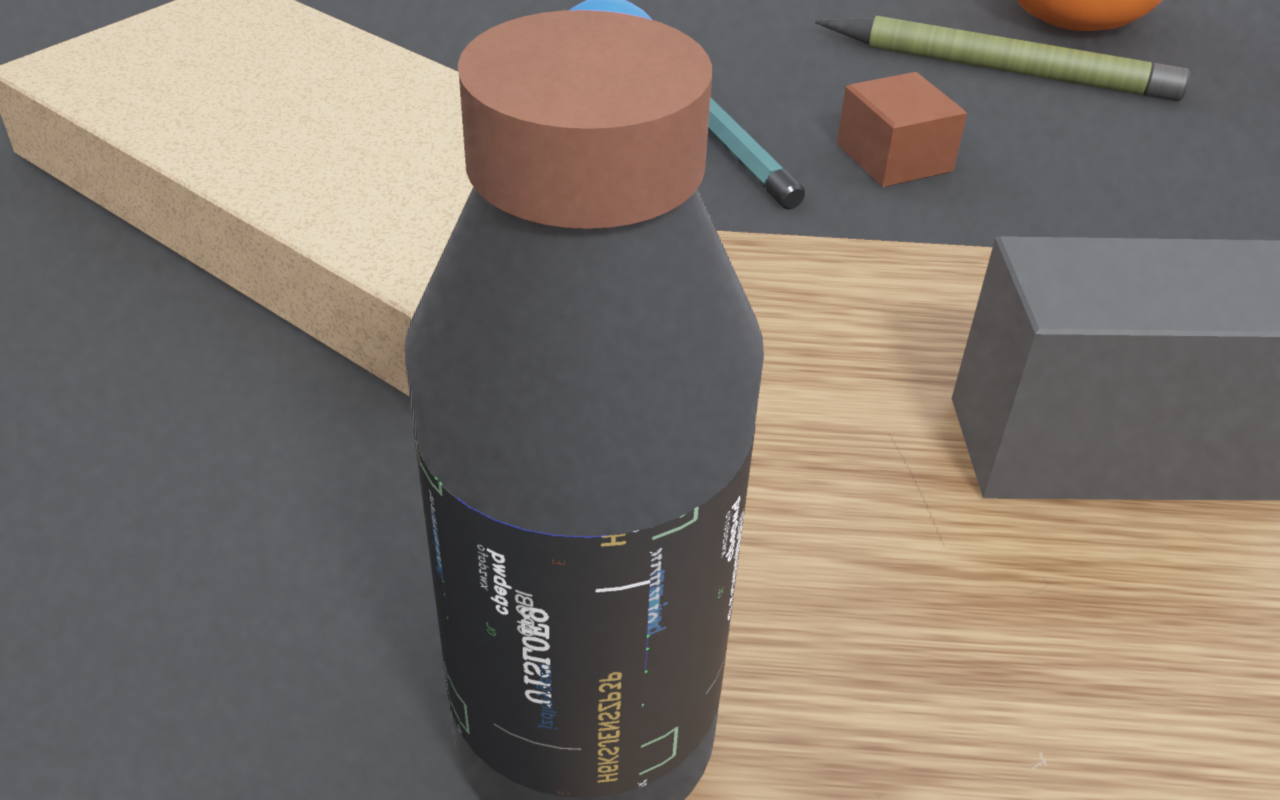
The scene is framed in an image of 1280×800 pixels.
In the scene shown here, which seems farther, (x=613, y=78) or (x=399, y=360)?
(x=399, y=360)

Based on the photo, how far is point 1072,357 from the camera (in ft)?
0.828

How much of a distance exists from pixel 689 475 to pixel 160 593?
5.83 inches

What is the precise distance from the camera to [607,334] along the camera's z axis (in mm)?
148

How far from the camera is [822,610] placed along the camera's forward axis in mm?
256

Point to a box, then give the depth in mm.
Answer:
(261,156), 330 mm

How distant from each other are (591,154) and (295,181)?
20.7 centimetres

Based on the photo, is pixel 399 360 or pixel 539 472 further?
pixel 399 360

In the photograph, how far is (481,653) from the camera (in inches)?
7.37

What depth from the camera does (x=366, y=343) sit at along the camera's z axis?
0.301m

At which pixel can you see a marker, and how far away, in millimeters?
[1017, 56], 439 millimeters

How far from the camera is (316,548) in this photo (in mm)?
267

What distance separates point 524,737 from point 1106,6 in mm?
371

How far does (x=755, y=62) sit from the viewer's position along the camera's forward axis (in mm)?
447

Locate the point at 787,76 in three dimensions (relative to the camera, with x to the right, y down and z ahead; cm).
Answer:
(5.3, -11.7, 43.9)

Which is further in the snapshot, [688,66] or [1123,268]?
[1123,268]

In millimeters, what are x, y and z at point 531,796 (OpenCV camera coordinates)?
(-19, 68, 209)

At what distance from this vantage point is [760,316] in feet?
1.084

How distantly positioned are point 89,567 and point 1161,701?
22.5 cm
